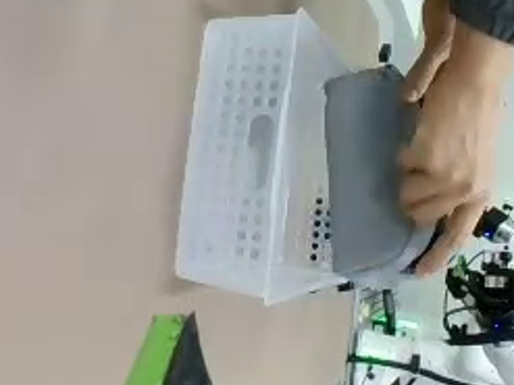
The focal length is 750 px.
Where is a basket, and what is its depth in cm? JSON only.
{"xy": [254, 225], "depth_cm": 51.0}
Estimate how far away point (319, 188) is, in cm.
68.9
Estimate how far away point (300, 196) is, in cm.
66.8
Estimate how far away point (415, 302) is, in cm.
305.2
